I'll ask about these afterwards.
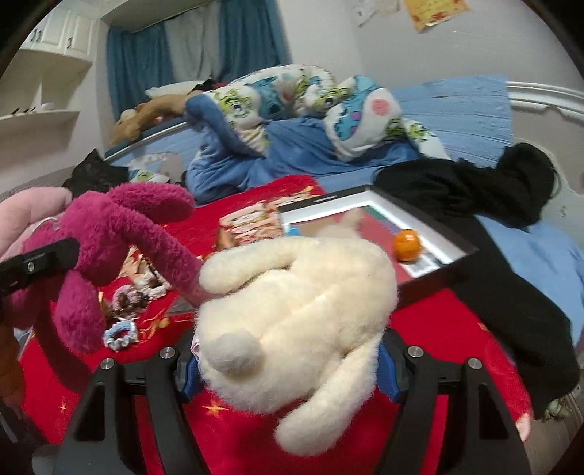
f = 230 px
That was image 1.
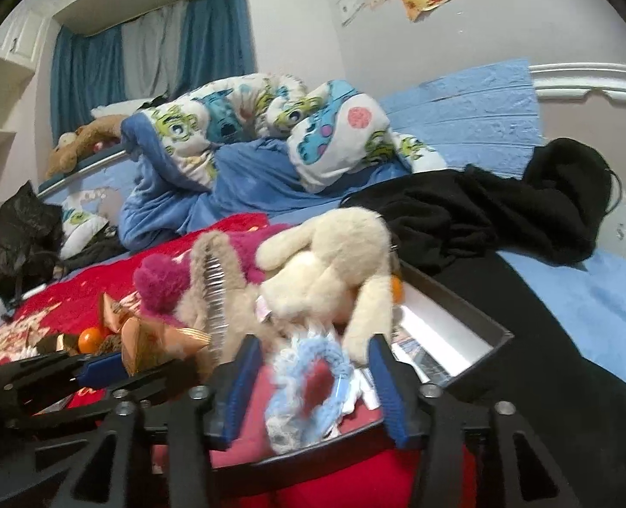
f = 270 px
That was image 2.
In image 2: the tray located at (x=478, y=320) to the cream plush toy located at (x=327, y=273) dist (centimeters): 10
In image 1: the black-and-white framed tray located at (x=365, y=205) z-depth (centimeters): 45
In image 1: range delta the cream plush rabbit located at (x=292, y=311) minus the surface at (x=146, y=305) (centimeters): -24
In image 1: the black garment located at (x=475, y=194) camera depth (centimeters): 33
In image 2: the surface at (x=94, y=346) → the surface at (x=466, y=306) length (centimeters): 35
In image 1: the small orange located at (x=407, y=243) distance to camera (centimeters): 25
